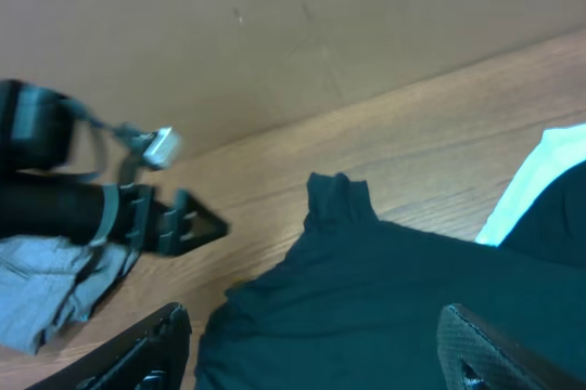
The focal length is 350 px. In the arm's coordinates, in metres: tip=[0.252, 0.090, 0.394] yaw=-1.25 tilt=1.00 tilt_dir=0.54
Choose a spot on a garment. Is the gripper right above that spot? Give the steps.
Garment: pixel (327, 325)
Where the gripper would land: (421, 382)
Offset right in the picture ≈ -0.119 m
Offset up in the picture ≈ 0.073 m
Picture right, in the arm's axes = (cos(yaw), sin(yaw)) = (cos(-1.25), sin(-1.25)) = (0.315, -0.949)
Picture up, in the arm's axes = (-sin(yaw), cos(yaw)) = (0.949, 0.315)
Move = offset right × picture right + offset up × picture up = -0.119 × (0.315, -0.949) + 0.073 × (0.949, 0.315) = (0.032, 0.136) m
Goal = tip + move = (0.252, 0.090) + (0.032, 0.136) = (0.284, 0.226) m
Length of the move = √(0.032² + 0.136²) = 0.140 m
Lined up (within 0.02 m)? 0.140 ≥ 0.02, so no
